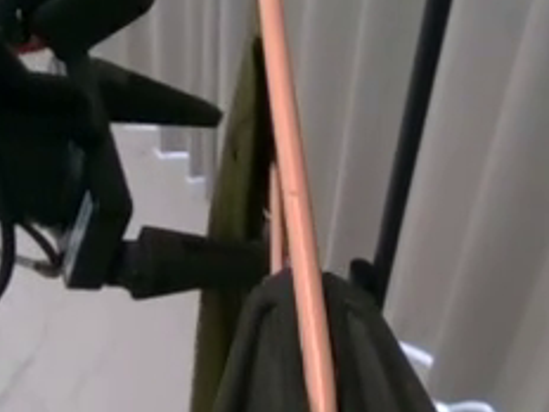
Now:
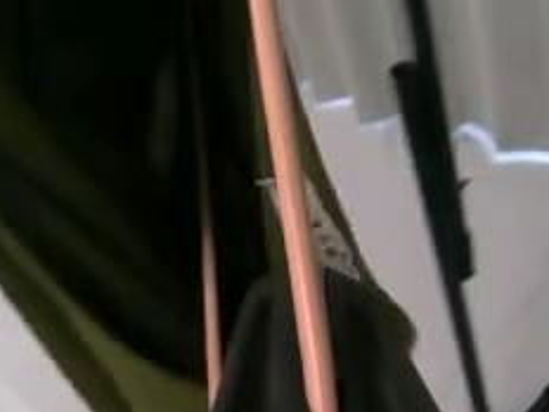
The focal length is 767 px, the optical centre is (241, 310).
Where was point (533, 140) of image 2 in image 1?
[421, 340]
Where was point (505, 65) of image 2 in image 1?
[420, 266]
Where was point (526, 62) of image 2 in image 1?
[438, 272]
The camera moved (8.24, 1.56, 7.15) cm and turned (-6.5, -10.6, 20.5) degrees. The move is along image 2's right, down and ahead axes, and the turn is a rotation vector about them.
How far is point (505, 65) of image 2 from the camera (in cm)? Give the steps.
In image 1: (420, 266)
Lens distortion: small
Corrected for the turn = (420, 266) rotated by (6.5, 10.6, -20.5) degrees = (534, 82)
Shift in x = 534 − 505 = 29 px
Pixels from centre = 534 − 241 = 293 px
Depth = (focal length × move right − pixels from centre × move ahead) ÷ shift = (767 × 8.24 − 293 × 7.15) ÷ 29 = (6320.08 − 2094.95) ÷ 29 = 4225.13 ÷ 29 = 145.7 cm
